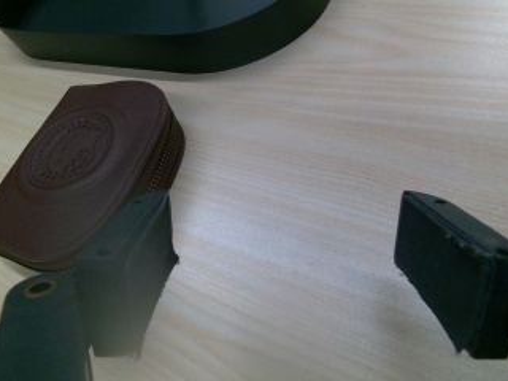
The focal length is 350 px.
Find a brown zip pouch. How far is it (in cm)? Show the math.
Location: (103, 153)
Edges: (26, 264), (155, 88)
Span in the image = sqrt((155 - 26)**2 + (264 - 88)**2) = 218 px
Actual span ~ 10.4 cm
Depth = focal length * actual span / span in the image = 350 * 10.4 / 218 = 16.7 cm
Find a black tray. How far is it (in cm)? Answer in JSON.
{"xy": [183, 35], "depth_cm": 19.6}
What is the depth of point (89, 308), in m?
0.067
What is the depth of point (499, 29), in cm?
17.8
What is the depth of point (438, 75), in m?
0.173
